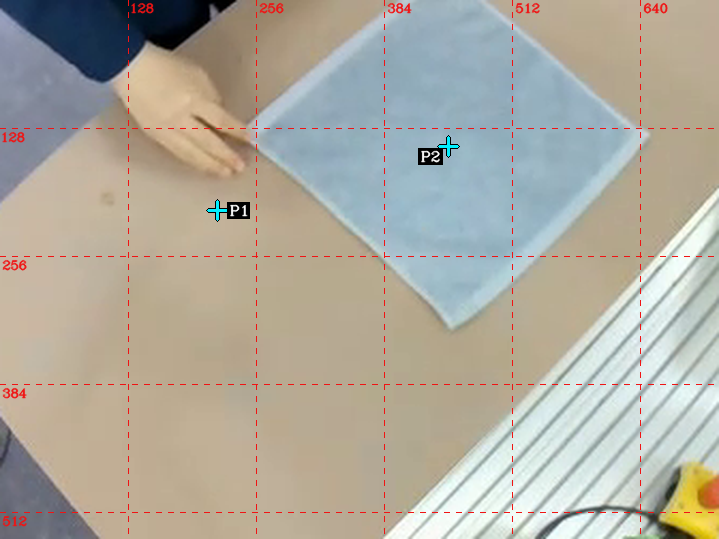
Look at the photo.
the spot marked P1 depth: 87.5 centimeters
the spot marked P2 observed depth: 89.0 centimeters
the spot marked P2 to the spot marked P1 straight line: 27.4 centimeters
